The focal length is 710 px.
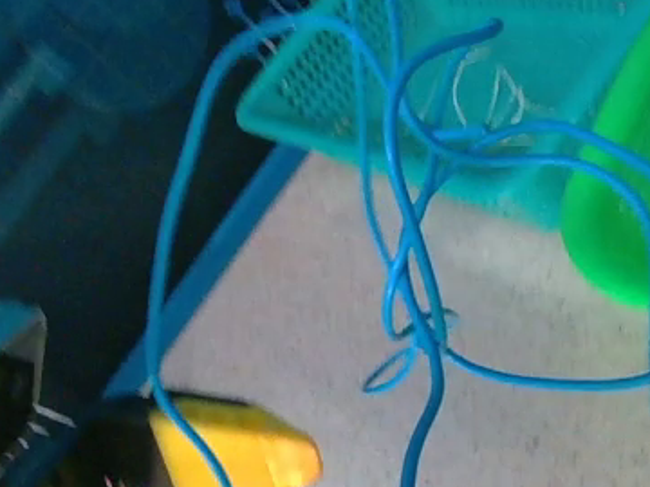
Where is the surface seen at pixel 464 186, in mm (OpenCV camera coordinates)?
(84, -34, 421)

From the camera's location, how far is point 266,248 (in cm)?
70.1

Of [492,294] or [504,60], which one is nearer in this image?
[492,294]

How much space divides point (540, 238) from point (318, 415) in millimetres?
213

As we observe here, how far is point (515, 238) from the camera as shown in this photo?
0.510m

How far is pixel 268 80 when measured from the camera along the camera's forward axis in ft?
2.169

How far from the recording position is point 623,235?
1.233 ft

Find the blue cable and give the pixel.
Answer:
(423, 305)

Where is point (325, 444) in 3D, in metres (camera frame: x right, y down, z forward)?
(0.001, 0.148, 0.518)

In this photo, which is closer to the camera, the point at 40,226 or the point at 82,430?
the point at 82,430

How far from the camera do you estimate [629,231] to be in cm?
38.1

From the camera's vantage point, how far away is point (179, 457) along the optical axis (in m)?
0.260

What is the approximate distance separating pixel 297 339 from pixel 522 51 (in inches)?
12.58

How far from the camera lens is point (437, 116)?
0.615m

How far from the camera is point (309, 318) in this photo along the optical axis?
60.7 centimetres

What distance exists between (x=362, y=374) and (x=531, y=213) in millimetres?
182

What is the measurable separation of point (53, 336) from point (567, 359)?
51.3cm

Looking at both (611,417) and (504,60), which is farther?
(504,60)
